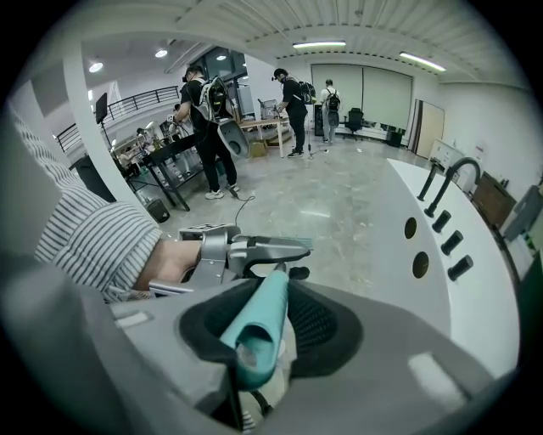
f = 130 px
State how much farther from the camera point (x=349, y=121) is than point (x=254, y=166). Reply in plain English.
The distance from the camera to point (x=349, y=121) minus the distance to point (x=254, y=166) comes out to 3 ft.

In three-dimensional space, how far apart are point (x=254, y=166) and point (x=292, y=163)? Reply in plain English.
The vector from point (x=254, y=166) to point (x=292, y=163) has a length of 2 ft.

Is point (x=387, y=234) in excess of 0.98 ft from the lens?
yes

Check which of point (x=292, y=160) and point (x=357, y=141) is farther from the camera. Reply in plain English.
Of point (x=292, y=160) and point (x=357, y=141), the more distant from the viewpoint is point (x=357, y=141).

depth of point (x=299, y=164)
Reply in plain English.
The scene depth at point (x=299, y=164) is 7 ft.

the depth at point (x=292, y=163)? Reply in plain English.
The estimated depth of point (x=292, y=163) from the camera is 7 ft.

